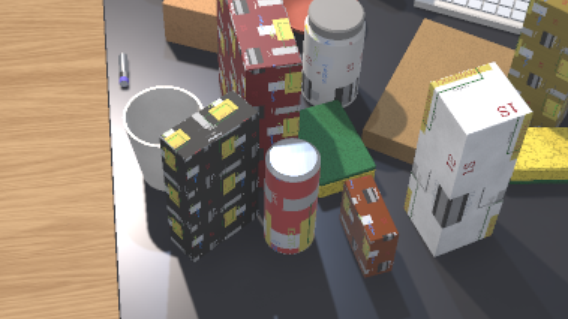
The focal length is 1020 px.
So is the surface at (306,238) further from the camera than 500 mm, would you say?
yep

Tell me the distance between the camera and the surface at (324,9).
Close to 1101 mm.

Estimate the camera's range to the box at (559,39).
The camera is 1057 mm from the box at (559,39).

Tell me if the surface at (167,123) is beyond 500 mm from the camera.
yep

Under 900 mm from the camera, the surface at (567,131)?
nope

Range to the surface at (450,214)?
Around 1004 mm.

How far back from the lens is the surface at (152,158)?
It's roughly 1049 mm from the lens.

